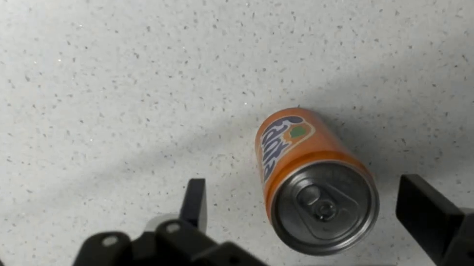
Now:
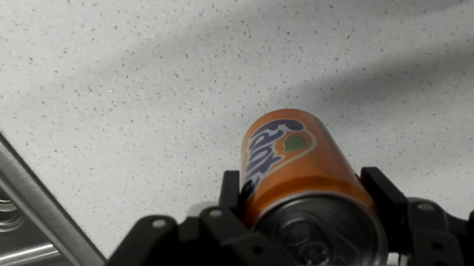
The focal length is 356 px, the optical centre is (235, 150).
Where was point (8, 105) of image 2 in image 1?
out of view
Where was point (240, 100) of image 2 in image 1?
[220, 88]
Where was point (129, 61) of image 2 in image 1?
[75, 37]
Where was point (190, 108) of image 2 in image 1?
[156, 102]
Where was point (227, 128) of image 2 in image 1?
[206, 129]
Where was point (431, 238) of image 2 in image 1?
on the gripper
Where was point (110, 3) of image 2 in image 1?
out of view
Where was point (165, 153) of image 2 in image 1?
[126, 167]
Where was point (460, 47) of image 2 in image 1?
out of view
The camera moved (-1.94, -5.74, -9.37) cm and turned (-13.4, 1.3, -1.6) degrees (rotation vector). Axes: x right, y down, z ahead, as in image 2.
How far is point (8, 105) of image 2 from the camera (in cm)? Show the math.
In image 1: out of view, so can't triangulate
Depth by eye: about 33.3 cm
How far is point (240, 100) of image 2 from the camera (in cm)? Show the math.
In image 1: (220, 88)
Lens distortion: small
With the camera's turn undone = (220, 88) rotated by (13.4, -1.3, 1.6) degrees = (214, -4)
Parallax in y = -4 - 100 = -104 px
Pixels from centre = -4 - 150 = -154 px
Depth = (focal length * move down - pixels from centre * move ahead) / parallax = (356 * (-5.74) - (-154) * (-9.37)) / (-104) = (-2043.44 - 1442.98) / (-104) = -3486.42 / (-104) = 33.5 cm
